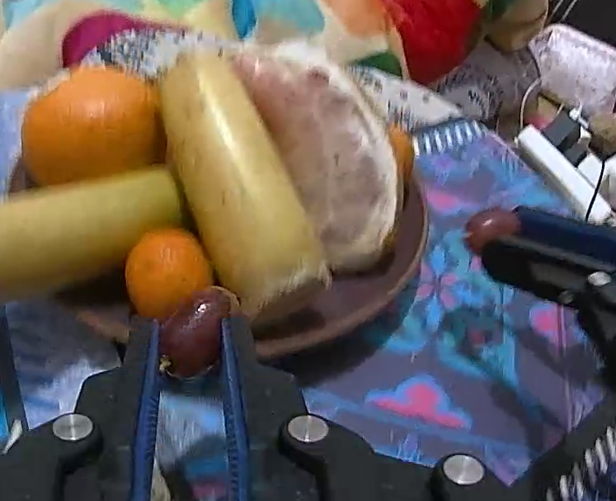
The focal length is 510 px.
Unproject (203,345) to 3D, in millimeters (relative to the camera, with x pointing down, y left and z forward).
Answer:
(24, 26, 124)

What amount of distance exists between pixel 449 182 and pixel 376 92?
0.278ft

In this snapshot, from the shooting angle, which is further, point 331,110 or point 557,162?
point 557,162

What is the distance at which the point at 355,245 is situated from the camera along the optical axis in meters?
0.202

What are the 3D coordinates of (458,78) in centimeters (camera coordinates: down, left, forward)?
(-23.1, -22.0, 66.5)

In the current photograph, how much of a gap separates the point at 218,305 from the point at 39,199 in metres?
0.074

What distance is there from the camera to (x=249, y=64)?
0.212 metres

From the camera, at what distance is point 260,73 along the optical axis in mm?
209

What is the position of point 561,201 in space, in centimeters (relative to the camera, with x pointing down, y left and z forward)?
(-2.7, -16.7, 30.0)

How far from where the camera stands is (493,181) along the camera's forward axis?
29.9cm

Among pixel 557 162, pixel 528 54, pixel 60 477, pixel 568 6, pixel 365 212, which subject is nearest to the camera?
pixel 60 477

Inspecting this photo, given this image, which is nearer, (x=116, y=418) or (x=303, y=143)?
(x=116, y=418)

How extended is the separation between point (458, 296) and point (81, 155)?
0.582ft

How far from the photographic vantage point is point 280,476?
0.077m

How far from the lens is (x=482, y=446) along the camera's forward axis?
0.177 m

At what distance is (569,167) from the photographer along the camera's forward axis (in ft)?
2.090

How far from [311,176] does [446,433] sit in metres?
0.116

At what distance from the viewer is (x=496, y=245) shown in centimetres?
18.0

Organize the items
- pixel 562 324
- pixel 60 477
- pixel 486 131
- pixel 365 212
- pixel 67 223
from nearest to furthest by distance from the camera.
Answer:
pixel 60 477
pixel 67 223
pixel 365 212
pixel 562 324
pixel 486 131

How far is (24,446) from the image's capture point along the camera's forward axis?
0.067m

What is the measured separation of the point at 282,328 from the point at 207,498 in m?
0.064

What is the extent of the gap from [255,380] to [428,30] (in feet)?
1.971

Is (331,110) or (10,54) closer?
(331,110)
